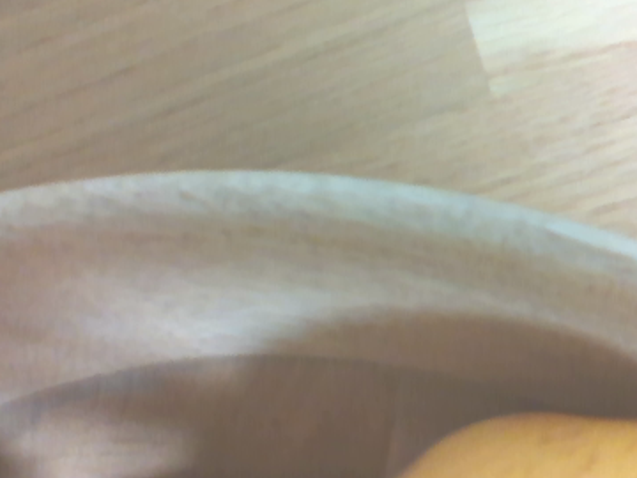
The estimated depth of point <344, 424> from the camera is 7.3 in.
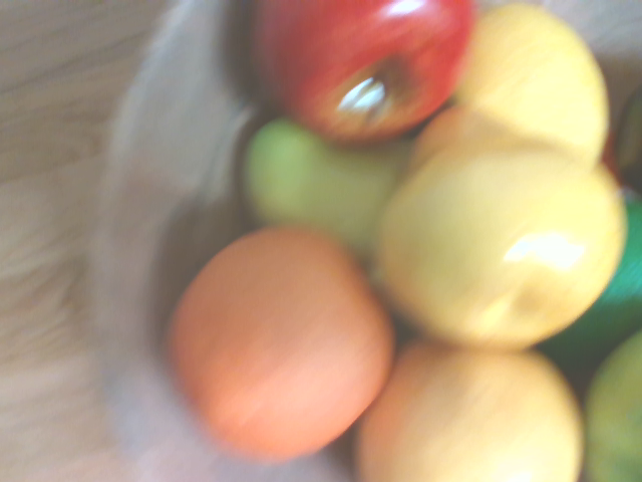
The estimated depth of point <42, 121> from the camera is 13.7 in.
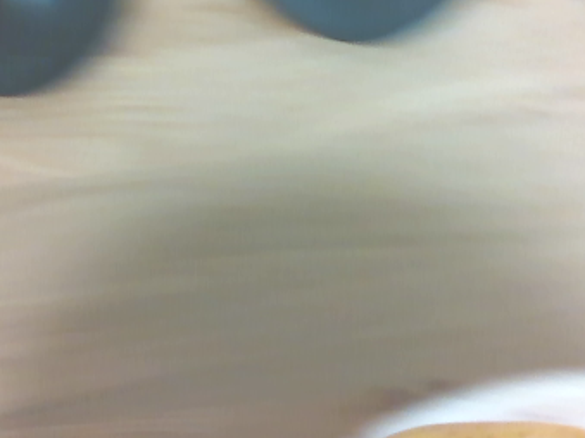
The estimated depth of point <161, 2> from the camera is 16.9 in.
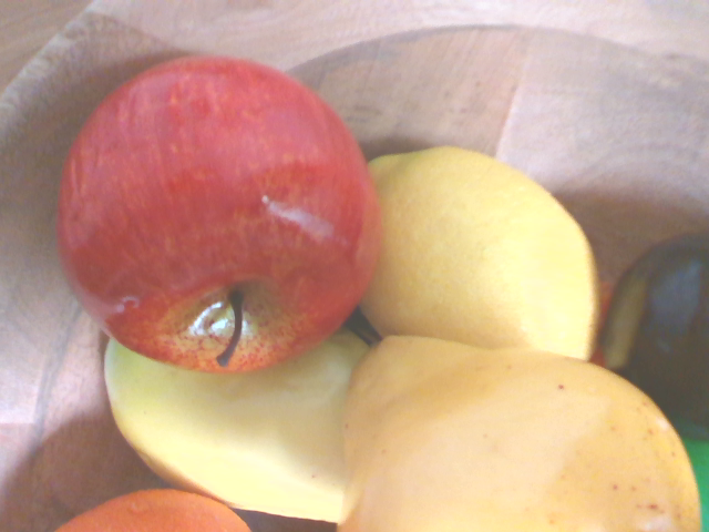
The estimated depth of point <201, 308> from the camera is 6.1 in.
